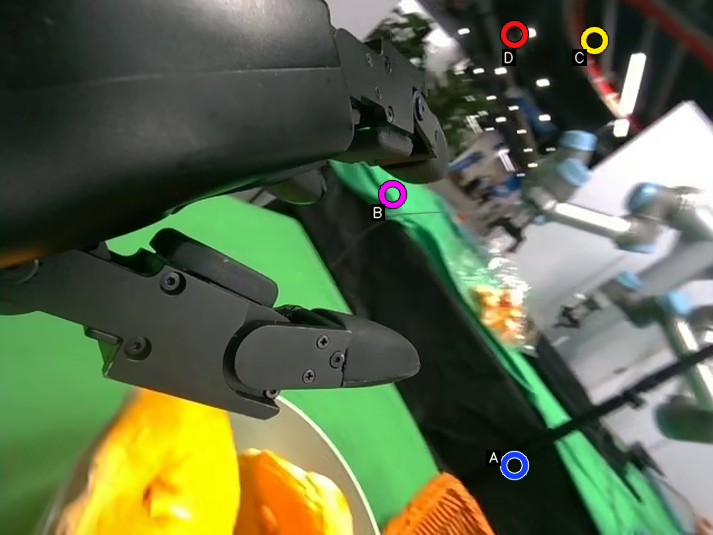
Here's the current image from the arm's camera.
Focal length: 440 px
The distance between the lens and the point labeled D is 452.2 cm.
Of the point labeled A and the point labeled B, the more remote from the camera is the point labeled B.
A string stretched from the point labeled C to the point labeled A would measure 470.9 cm.
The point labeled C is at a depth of 423.3 cm.
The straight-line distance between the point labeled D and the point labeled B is 437.2 cm.
